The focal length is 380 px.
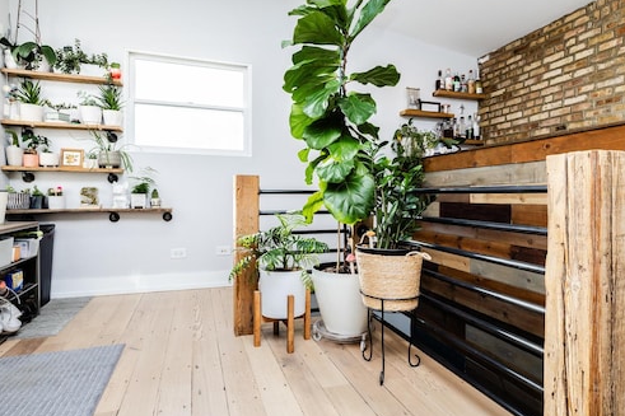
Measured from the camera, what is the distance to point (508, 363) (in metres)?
2.48

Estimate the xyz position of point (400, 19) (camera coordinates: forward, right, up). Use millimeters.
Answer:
(3853, 920, 1964)

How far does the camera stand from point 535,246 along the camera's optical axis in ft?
6.99

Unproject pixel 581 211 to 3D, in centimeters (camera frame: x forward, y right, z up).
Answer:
(85, 63, -1)

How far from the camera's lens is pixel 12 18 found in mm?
3272

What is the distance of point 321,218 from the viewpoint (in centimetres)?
403

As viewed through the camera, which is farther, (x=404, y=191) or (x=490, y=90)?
(x=490, y=90)

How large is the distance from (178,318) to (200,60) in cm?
235

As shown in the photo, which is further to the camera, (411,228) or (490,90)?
(490,90)

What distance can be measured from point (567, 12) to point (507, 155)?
209cm

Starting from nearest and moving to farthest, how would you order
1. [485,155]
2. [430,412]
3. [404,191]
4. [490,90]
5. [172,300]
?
[430,412], [404,191], [485,155], [172,300], [490,90]

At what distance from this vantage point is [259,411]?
1.48 m

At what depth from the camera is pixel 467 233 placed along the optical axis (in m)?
2.72

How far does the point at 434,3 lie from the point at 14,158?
150 inches

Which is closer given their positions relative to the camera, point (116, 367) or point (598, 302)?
point (598, 302)

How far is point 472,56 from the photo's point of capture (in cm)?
439

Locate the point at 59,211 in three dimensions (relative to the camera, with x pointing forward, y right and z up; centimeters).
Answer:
(327, -203, -2)

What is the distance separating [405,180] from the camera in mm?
1865

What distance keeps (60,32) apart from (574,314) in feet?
13.4

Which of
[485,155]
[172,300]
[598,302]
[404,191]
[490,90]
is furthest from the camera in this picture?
[490,90]

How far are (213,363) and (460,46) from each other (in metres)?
4.09

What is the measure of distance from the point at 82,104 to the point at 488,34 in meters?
3.92

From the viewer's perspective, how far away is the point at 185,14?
11.8ft
